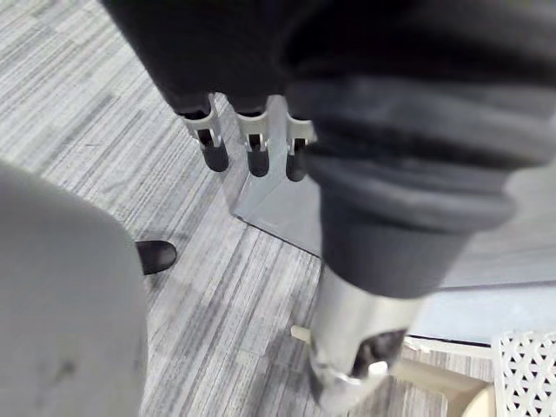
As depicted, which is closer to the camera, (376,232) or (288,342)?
(376,232)

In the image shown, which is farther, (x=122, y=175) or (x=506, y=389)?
(x=122, y=175)

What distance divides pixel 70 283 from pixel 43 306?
0.018m

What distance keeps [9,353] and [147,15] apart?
0.489 ft

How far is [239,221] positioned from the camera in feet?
2.089

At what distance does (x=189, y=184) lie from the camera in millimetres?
613

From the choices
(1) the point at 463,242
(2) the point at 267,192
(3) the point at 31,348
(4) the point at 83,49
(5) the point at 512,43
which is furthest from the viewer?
(4) the point at 83,49

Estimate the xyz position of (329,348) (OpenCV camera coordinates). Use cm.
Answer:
(1.9, 5.4, 10.9)

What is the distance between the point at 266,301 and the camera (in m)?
0.608

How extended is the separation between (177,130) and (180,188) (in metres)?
0.149

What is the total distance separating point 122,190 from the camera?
55.6cm

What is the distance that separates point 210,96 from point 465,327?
2.216 feet

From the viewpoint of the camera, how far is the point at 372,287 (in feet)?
0.244

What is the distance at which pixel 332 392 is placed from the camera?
124mm

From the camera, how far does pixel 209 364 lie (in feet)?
1.745

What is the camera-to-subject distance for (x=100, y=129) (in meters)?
0.574

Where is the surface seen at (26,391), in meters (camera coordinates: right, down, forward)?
(-0.117, 0.079, 0.116)
